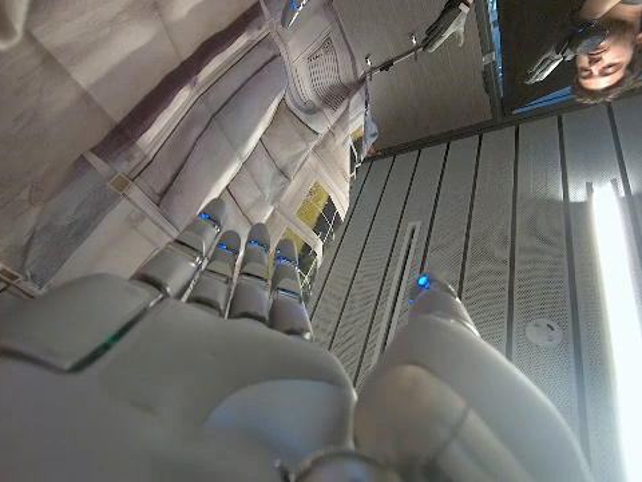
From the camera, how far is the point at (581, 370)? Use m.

1.101m.

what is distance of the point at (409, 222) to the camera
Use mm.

1931mm.

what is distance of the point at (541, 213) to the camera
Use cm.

162.8cm.

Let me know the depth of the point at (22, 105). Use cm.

36.7cm.

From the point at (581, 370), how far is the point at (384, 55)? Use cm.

206.6cm.

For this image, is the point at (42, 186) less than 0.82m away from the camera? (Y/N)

Y.

